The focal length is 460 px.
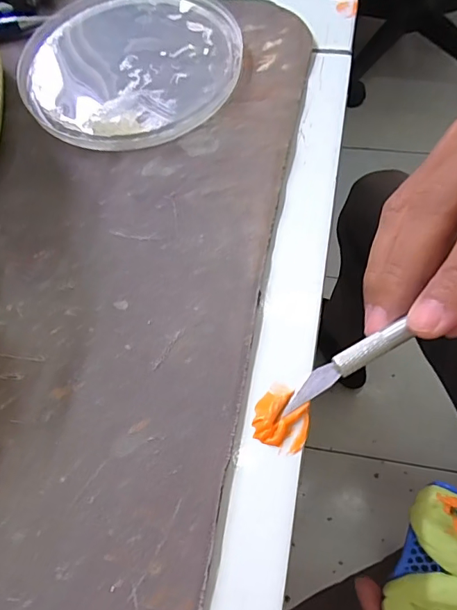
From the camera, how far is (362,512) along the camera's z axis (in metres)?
0.821

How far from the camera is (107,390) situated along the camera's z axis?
0.158 metres

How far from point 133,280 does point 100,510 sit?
8.3cm

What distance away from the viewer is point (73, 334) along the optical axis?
16.9cm

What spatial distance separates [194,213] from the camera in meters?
0.190

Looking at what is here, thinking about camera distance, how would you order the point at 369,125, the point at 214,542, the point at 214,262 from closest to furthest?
the point at 214,542 < the point at 214,262 < the point at 369,125

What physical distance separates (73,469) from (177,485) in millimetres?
35

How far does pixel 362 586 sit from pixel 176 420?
0.154m

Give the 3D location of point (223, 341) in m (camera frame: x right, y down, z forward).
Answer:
(-0.002, 0.014, 0.162)

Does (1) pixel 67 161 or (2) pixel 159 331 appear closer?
(2) pixel 159 331

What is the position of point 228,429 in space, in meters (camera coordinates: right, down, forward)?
(0.000, 0.041, 0.147)

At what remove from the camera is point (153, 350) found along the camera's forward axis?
6.43 inches

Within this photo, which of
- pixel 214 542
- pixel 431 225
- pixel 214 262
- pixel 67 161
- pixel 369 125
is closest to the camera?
pixel 214 542

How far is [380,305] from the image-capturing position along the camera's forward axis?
0.163 metres

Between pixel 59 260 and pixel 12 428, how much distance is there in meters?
0.067

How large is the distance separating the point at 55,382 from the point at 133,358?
0.092 feet

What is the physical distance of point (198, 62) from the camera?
0.736 feet

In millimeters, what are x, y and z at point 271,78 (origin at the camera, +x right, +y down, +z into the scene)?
(20, -104, 222)

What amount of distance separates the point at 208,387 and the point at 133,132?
4.73 inches

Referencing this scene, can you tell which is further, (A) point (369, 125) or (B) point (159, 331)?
(A) point (369, 125)

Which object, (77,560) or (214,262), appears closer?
(77,560)

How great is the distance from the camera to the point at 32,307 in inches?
6.96

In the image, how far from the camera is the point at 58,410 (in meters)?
0.156
